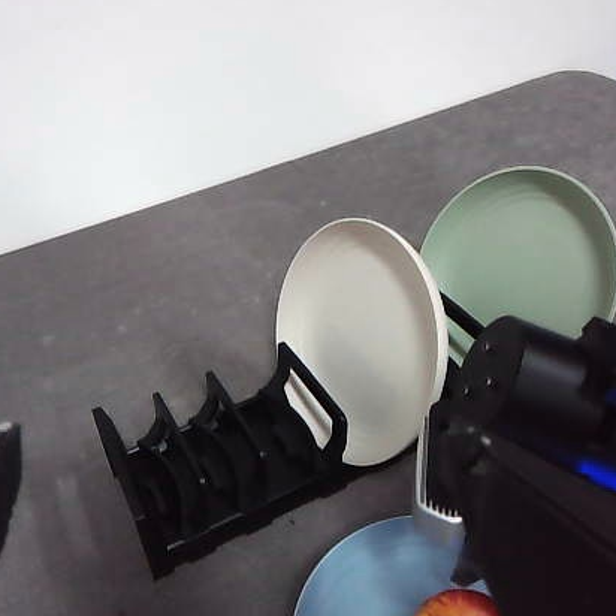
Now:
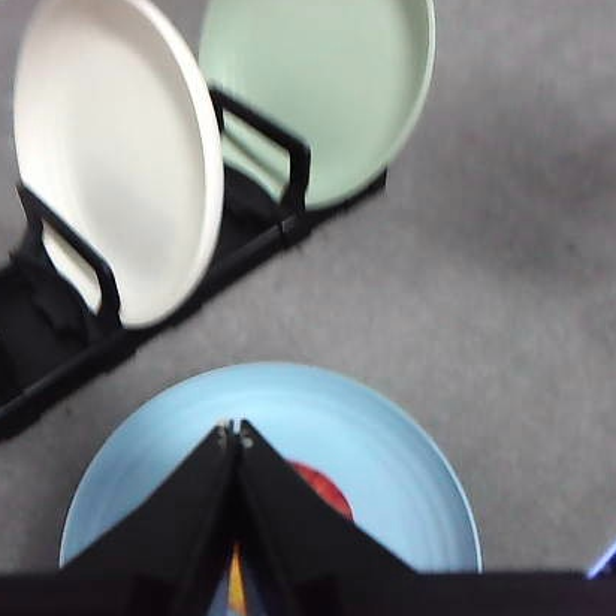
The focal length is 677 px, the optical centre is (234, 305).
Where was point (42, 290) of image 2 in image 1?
[281, 423]
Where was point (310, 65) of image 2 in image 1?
[514, 283]
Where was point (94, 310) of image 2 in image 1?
[321, 446]
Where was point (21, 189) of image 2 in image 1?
[279, 343]
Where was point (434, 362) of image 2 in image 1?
hidden
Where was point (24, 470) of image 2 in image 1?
[258, 560]
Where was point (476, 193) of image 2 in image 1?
out of view
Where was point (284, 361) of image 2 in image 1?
hidden
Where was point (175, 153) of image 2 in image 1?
[408, 346]
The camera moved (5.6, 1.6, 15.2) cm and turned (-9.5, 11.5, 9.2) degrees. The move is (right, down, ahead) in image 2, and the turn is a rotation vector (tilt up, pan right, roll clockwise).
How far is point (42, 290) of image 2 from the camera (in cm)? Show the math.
Same point in image 1: (281, 423)
Lens distortion: small
Without the rotation = (281, 423) rotated by (9.5, -11.5, -9.2) degrees = (154, 312)
Disparity in x = 154 - 42 = 112 px
Pixels from centre = 154 - 234 = -80 px
Depth = (focal length * move right - pixels from centre * move ahead) / disparity = (677 * 5.6 - (-80) * 15.2) / 112 = (3791.2 - (-1216)) / 112 = 5007.2 / 112 = 44.7 cm
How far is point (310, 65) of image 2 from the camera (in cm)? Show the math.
Same point in image 1: (514, 283)
Lens distortion: small
Without the rotation = (514, 283) rotated by (9.5, -11.5, -9.2) degrees = (355, 141)
Disparity in y = 141 - 65 = 76 px
Pixels from centre = 141 - 305 = -164 px
Depth = (focal length * move down - pixels from centre * move ahead) / disparity = (677 * 1.6 - (-164) * 15.2) / 76 = (1083.2 - (-2492.8)) / 76 = 3576 / 76 = 47.1 cm
